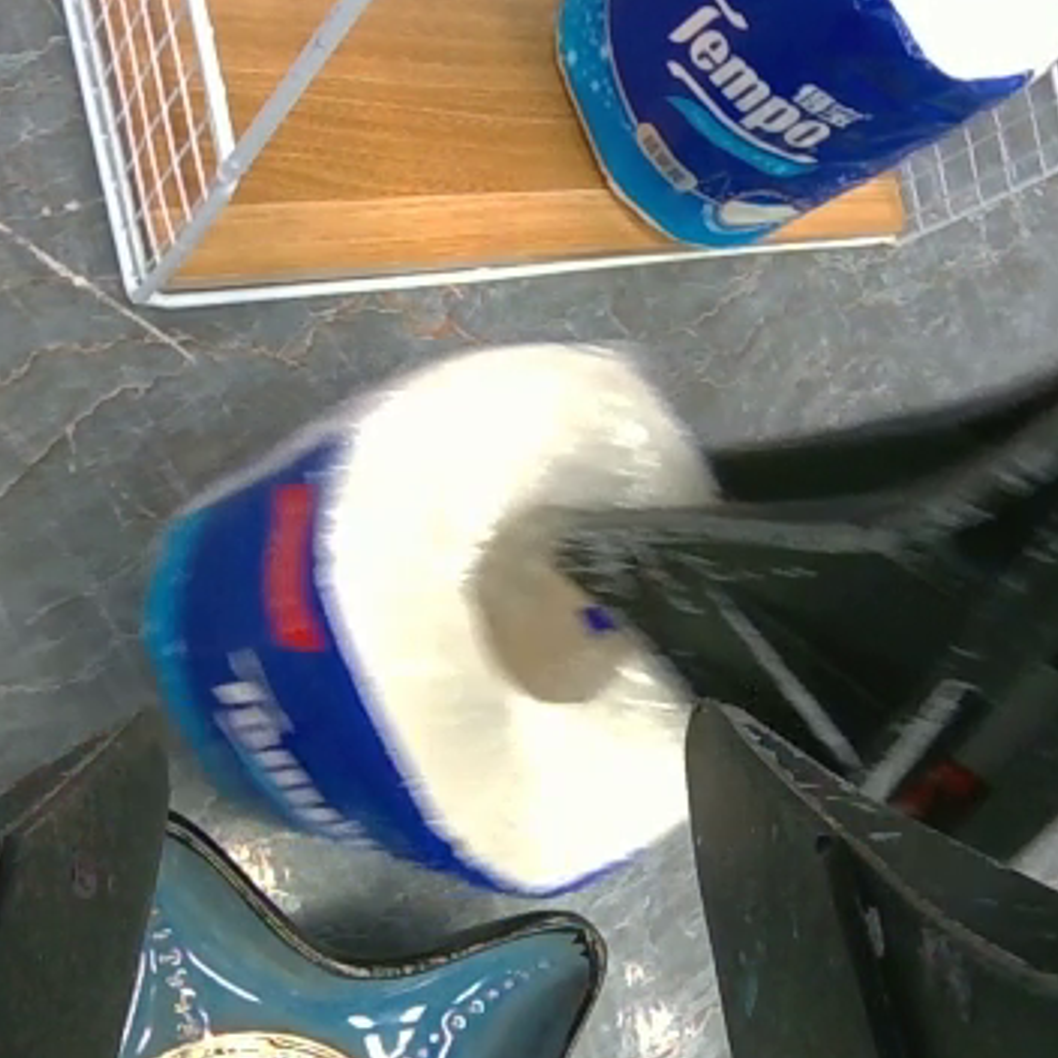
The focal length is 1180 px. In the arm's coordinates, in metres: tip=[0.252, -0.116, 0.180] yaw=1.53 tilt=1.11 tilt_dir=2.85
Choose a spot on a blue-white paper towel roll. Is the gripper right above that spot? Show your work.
Blue-white paper towel roll: pixel (371, 638)
Going straight down, the gripper lands at: (132, 758)
Offset right in the image ≈ 0.018 m
Offset up in the image ≈ 0.020 m
Image right, in the arm's axes = (cos(yaw), sin(yaw)) = (cos(1.53), sin(1.53)) = (0.041, 0.999)
Image up, in the arm's axes = (-sin(yaw), cos(yaw)) = (-0.999, 0.041)
Move = offset right × image right + offset up × image up = 0.018 × (0.041, 0.999) + 0.020 × (-0.999, 0.041) = (-0.019, 0.019) m
Goal = tip + move = (0.252, -0.116) + (-0.019, 0.019) = (0.233, -0.097) m
Distance to move = √((-0.019)² + 0.019²) = 0.027 m
Lined up (within 0.02 m)? 0.027 ≥ 0.02, so no
